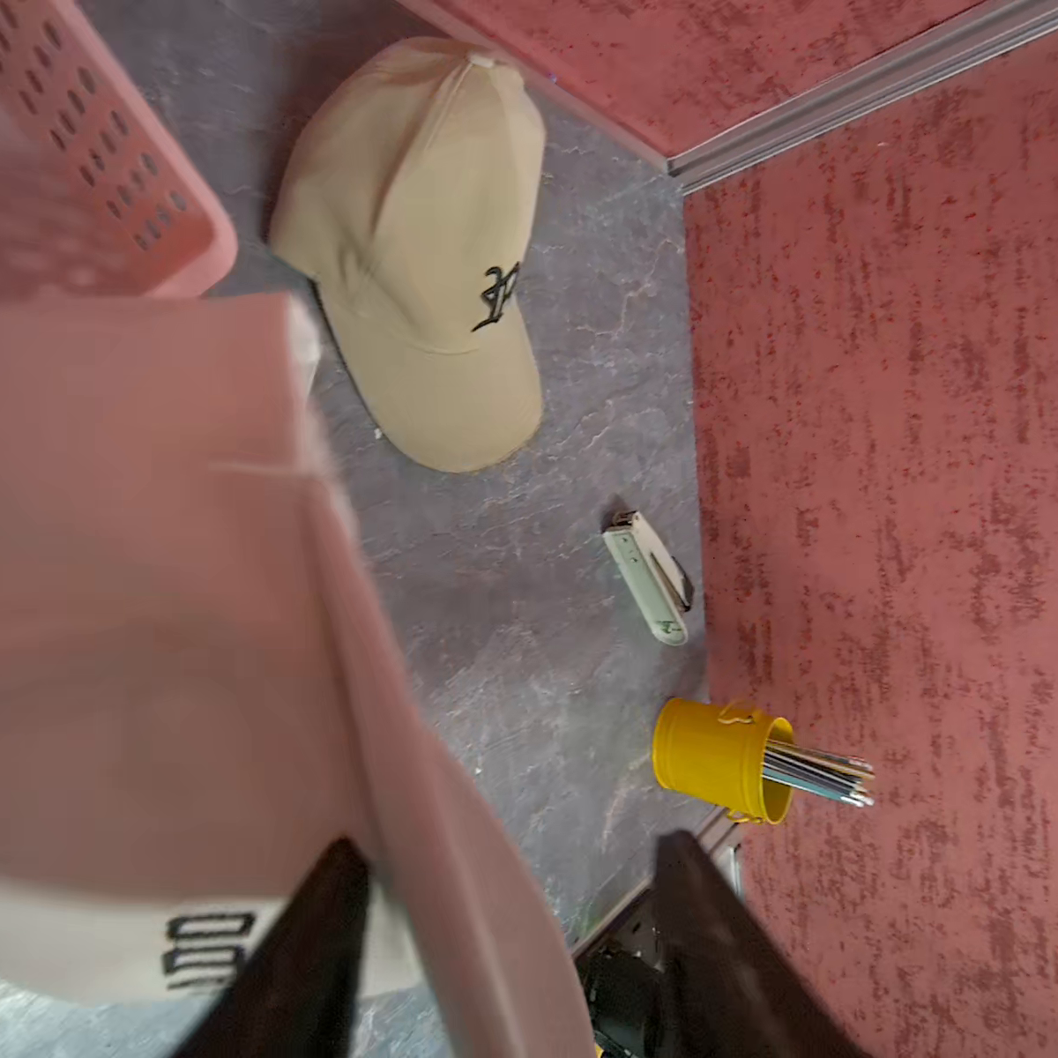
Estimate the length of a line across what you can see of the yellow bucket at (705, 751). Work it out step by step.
Actual span ≈ 9.5 cm
Edge pixels: (709, 801), (744, 706)
Span in the image = sqrt((744 - 709)^2 + (801 - 706)^2) = 101 px
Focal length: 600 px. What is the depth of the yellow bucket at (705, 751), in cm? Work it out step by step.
Distance = focal length * actual span / span in the image = 600 * 9.5 / 101 = 56.4 cm
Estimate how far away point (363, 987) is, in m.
0.091
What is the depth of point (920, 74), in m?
0.564
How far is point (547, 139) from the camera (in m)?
0.528
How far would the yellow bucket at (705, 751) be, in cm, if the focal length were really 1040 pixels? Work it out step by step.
Distance = focal length * actual span / span in the image = 1040 * 9.5 / 101 = 97.8 cm
